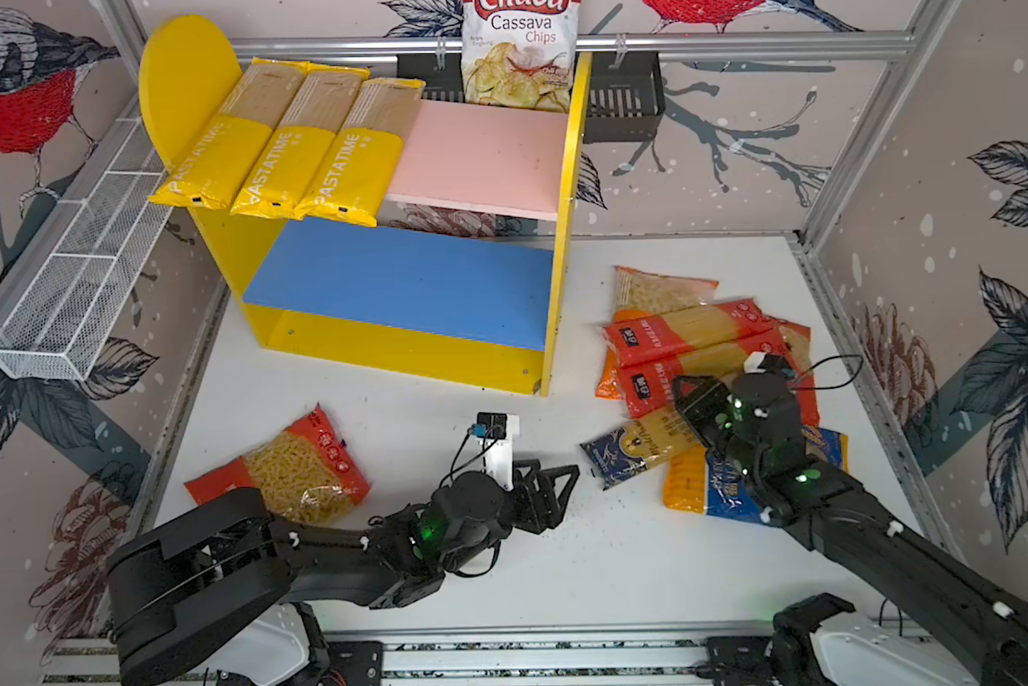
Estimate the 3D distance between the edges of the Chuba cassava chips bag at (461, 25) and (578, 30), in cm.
17.0
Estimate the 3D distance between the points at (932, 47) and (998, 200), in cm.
28.7
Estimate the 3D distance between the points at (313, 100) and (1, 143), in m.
0.36
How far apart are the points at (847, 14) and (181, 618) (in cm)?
111.9
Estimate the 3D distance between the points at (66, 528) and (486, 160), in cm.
73.2
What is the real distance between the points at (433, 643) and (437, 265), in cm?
55.6
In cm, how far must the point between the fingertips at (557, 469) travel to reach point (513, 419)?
11.8
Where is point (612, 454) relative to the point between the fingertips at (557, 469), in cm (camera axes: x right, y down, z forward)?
9.1, 0.3, 9.0
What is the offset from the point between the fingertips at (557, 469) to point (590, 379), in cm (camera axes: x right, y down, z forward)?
7.7, -9.1, 20.9
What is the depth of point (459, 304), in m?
0.95
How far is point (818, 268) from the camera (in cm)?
124.7
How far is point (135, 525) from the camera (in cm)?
92.3
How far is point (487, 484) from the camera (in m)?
0.65
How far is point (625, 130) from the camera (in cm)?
94.5
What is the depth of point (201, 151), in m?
0.75
